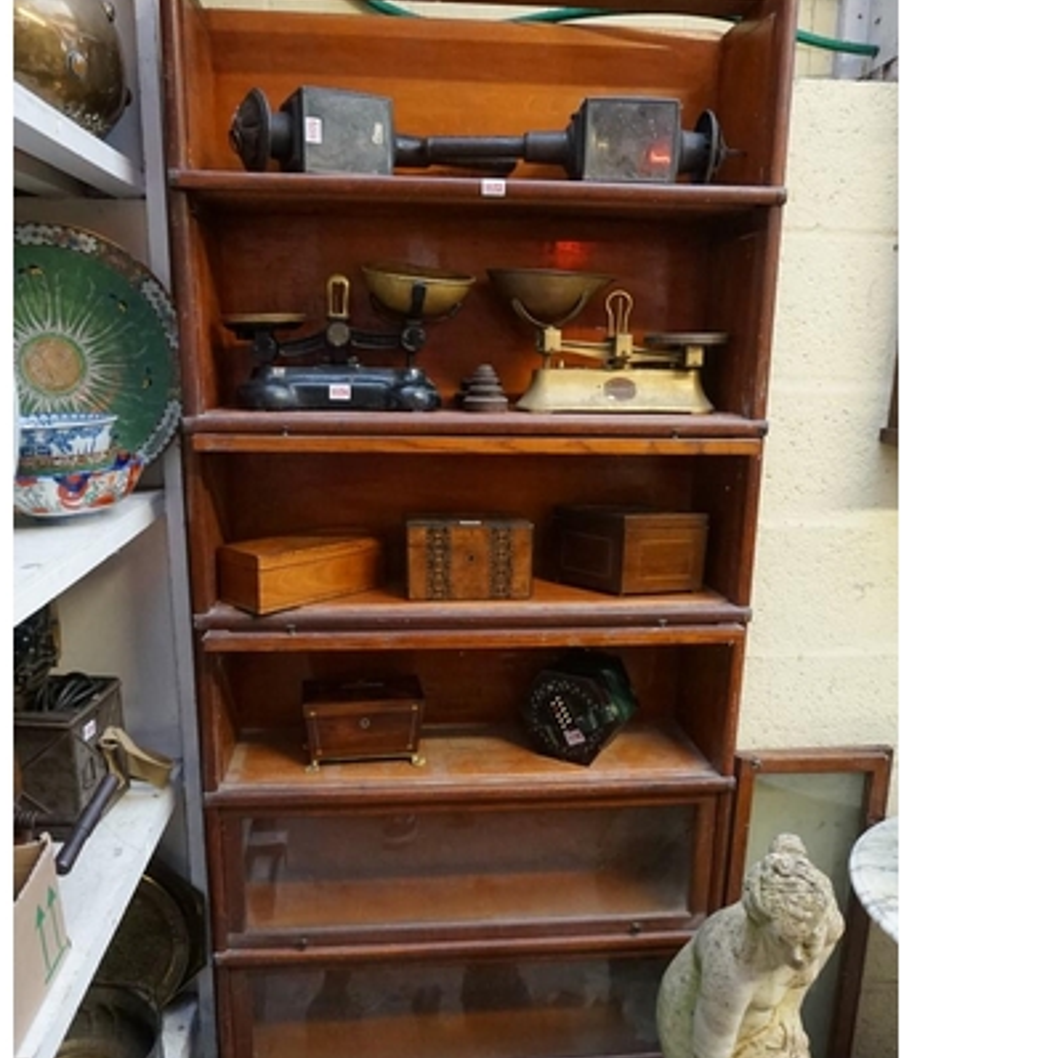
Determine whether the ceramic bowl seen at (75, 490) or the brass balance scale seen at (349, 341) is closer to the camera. Closer: the ceramic bowl
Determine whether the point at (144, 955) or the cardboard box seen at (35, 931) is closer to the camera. Closer: the cardboard box seen at (35, 931)
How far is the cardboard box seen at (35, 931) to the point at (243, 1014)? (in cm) ~63.3 centimetres
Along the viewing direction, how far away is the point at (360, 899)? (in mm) Roughly 1804 millimetres.
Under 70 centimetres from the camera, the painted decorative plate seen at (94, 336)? no
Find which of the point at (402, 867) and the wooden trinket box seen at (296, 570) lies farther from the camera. The point at (402, 867) is the farther one.
